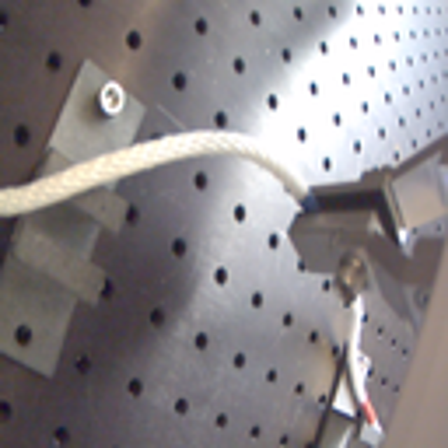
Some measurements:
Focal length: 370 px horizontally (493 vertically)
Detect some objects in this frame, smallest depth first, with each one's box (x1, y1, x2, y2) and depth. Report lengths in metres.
1. gray metal bracket: [0, 63, 144, 378]; 0.096 m
2. silver bolt: [98, 80, 126, 119]; 0.128 m

